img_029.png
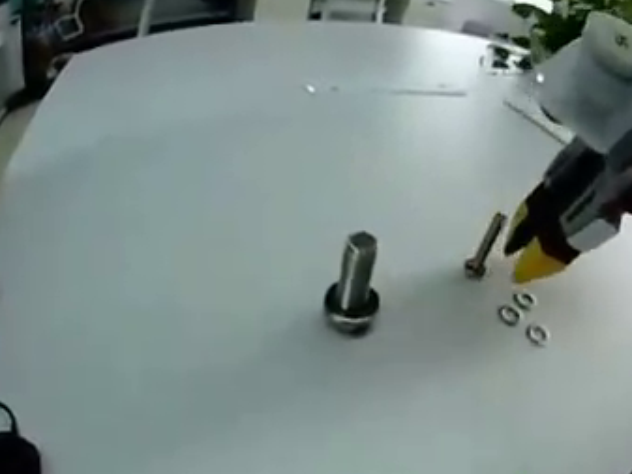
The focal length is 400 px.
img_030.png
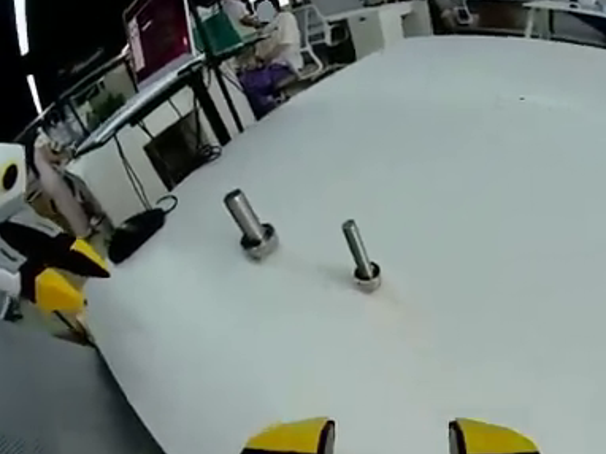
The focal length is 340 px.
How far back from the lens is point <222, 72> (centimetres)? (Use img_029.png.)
63.6 cm
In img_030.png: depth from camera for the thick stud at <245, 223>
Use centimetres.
30.3 cm
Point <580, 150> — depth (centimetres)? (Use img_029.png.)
23.8 cm
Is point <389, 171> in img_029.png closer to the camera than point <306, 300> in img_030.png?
no
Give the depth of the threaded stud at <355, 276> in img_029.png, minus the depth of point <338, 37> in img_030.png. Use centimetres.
-304.0 cm
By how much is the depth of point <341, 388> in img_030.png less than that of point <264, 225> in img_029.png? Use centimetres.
14.5 cm
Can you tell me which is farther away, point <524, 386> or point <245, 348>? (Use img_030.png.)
point <245, 348>
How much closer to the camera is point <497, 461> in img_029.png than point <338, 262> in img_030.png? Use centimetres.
9.0 cm
